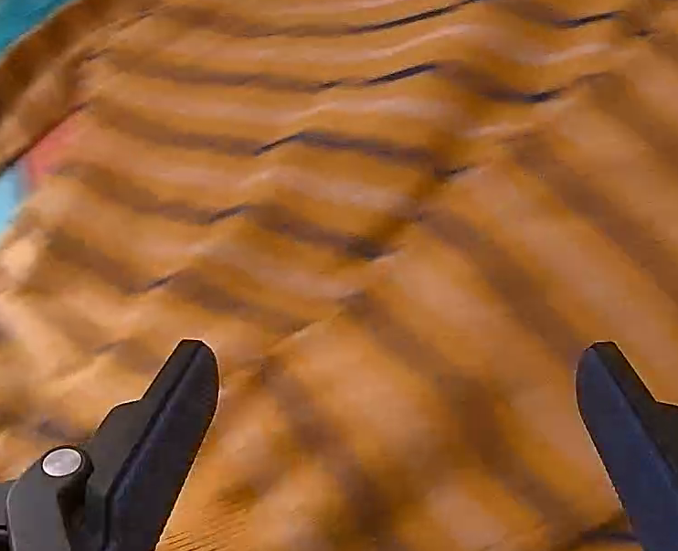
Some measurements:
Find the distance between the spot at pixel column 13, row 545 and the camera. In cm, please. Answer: 6.0
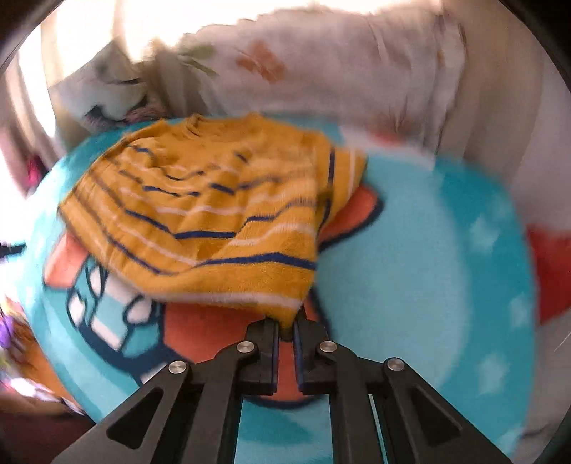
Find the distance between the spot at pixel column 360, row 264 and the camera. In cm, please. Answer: 18.8
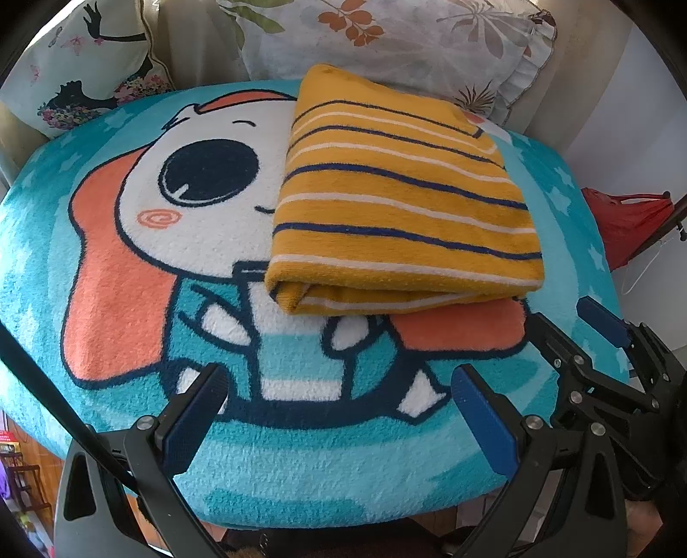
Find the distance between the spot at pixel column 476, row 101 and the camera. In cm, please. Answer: 31.7
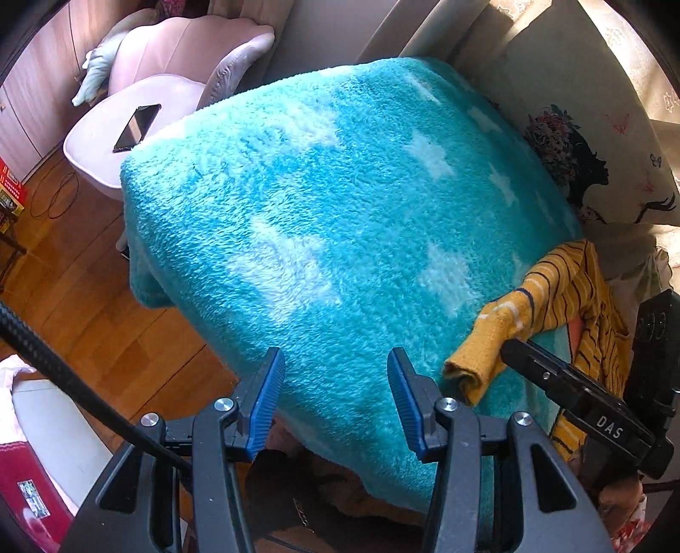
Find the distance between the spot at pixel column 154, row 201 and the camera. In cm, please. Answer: 11.3
